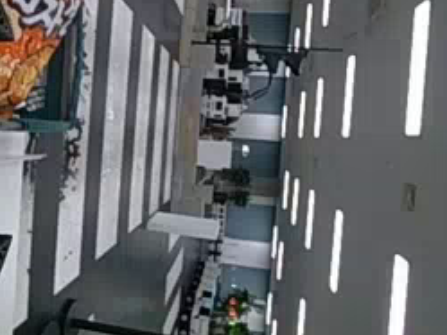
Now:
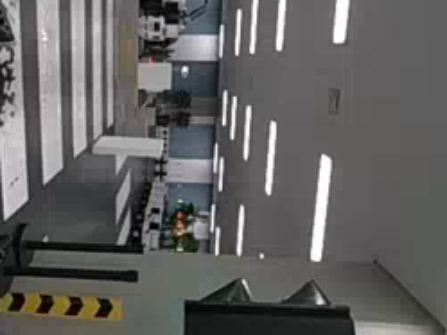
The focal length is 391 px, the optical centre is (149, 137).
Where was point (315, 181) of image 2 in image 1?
[387, 282]
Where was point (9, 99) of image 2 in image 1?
[73, 174]
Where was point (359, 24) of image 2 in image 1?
[434, 117]
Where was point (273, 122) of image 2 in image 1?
[339, 212]
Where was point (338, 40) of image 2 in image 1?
[411, 132]
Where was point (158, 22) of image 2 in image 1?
[221, 101]
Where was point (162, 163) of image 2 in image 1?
[217, 243]
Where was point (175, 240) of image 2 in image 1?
[226, 330]
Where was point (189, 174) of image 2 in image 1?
[245, 257]
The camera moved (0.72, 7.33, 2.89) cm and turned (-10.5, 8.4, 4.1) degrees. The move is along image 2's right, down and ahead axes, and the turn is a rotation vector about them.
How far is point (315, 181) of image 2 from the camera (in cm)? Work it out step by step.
In image 1: (387, 282)
Lens distortion: small
Corrected for the turn = (387, 282) rotated by (10.5, -8.4, -4.1) degrees = (312, 184)
Disparity in x = 312 - 315 = -3 px, too small to triangulate
Depth ≈ 444.1 cm
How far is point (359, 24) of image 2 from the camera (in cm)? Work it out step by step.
In image 1: (434, 117)
Lens distortion: small
Corrected for the turn = (434, 117) rotated by (10.5, -8.4, -4.1) degrees = (356, 31)
Disparity in y = 31 - 24 = 7 px, too small to triangulate
Depth ≈ 344.6 cm
